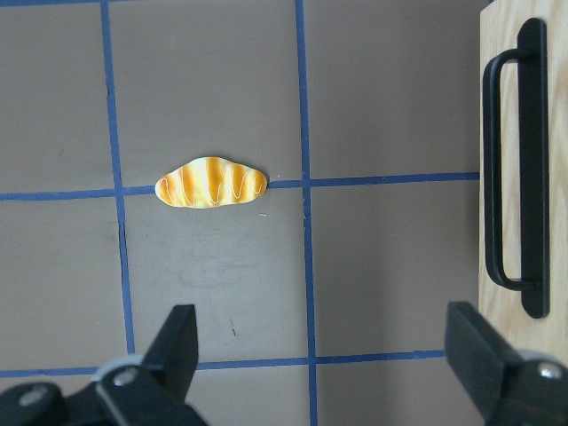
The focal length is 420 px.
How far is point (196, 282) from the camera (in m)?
0.543
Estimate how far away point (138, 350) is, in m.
0.552
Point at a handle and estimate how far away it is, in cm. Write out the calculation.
Pixel: (529, 53)
Endpoints: (514, 49), (517, 290)
Apparent size = √((517 - 514)² + (290 - 49)²) = 241 px
Real size ≈ 17.5 cm
Distance from the camera = focal length · real size / apparent size = 420 · 17.5 / 241 = 30.5 cm
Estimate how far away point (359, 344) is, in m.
0.556
